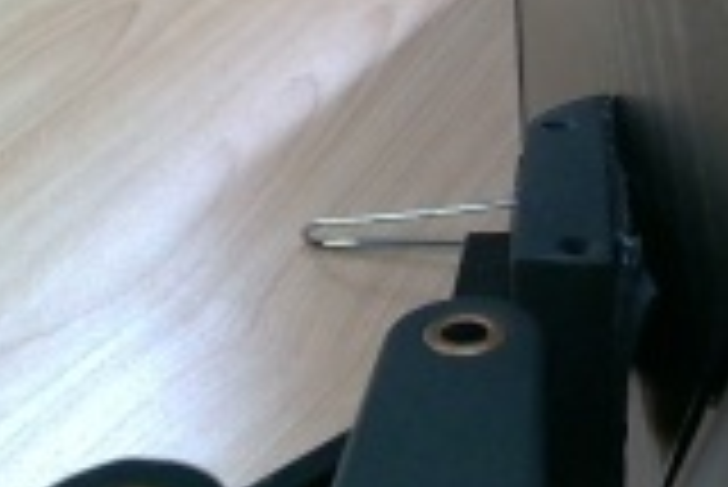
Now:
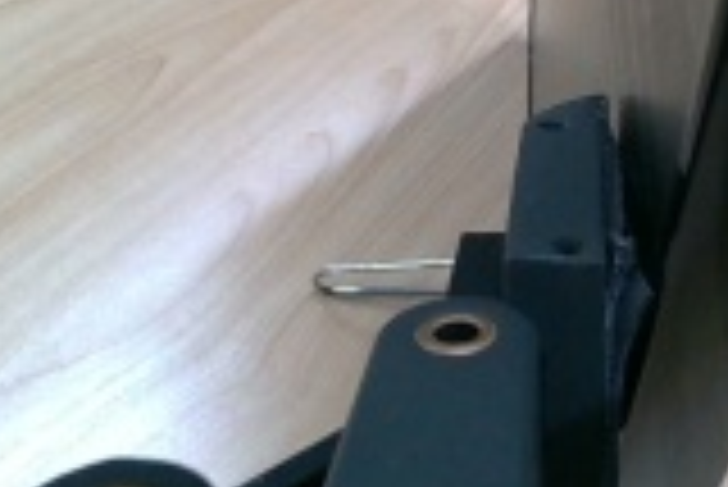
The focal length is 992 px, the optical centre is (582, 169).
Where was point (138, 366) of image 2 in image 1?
[124, 330]
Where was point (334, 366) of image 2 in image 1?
[328, 322]
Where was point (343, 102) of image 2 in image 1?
[328, 43]
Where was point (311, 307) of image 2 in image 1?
[302, 262]
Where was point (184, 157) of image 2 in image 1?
[163, 108]
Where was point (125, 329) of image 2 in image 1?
[108, 293]
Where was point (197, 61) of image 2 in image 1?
[173, 5]
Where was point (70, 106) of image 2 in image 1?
[40, 59]
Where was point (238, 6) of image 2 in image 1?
out of view
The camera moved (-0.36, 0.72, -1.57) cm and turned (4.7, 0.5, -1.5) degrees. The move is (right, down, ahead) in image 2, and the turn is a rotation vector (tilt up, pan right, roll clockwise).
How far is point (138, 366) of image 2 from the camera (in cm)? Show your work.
In image 1: (124, 330)
Lens distortion: small
Corrected for the turn = (124, 330) rotated by (-4.7, -0.5, 1.5) degrees = (101, 403)
Disparity in x = 101 - 138 = -37 px
Pixels from centre = 101 - 582 = -481 px
Depth = (focal length * move right - pixels from centre * move ahead) / disparity = (992 * (-0.36) - (-481) * (-1.57)) / (-37) = (-357.12 - 755.17) / (-37) = -1112.29 / (-37) = 30.1 cm
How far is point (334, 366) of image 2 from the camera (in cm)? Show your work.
In image 1: (328, 322)
Lens distortion: small
Corrected for the turn = (328, 322) rotated by (-4.7, -0.5, 1.5) degrees = (310, 400)
Disparity in y = 400 - 366 = 34 px
Pixels from centre = 400 - 169 = 231 px
Depth = (focal length * move down - pixels from centre * move ahead) / disparity = (992 * 0.72 - 231 * (-1.57)) / 34 = (714.24 - (-362.67)) / 34 = 1076.91 / 34 = 31.7 cm
